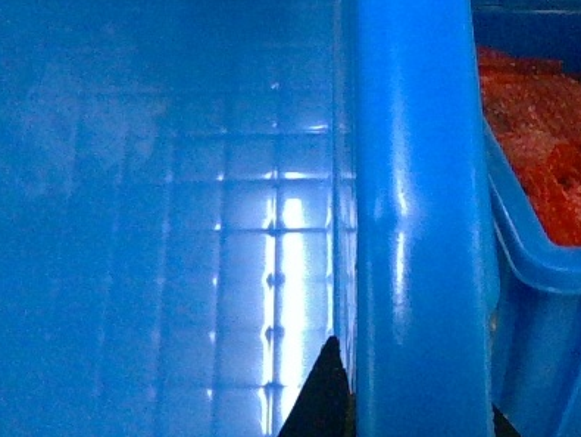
In camera coordinates, pixel column 147, row 280 has a depth of 238 millimeters.
For pixel column 519, row 374 versus pixel column 243, row 2, the deeper object is pixel column 519, row 374.
In this image, pixel column 31, row 65 is behind pixel column 406, row 337 by roughly 199 millimeters.
The range from the camera to pixel column 216, row 311 is 231 millimeters.
